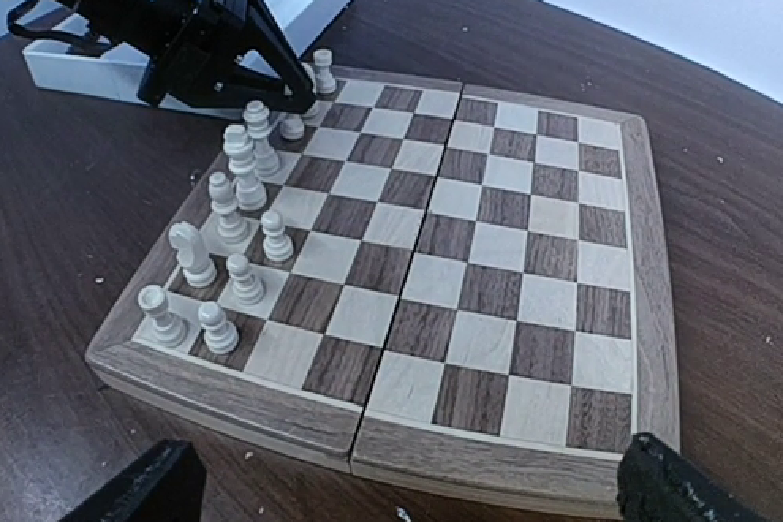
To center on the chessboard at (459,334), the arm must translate right.
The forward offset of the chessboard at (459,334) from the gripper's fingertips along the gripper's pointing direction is 13.5 cm.
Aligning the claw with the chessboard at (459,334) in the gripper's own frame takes 2.7 cm to the right and 7.5 cm down.
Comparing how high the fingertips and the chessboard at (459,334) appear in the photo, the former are lower.
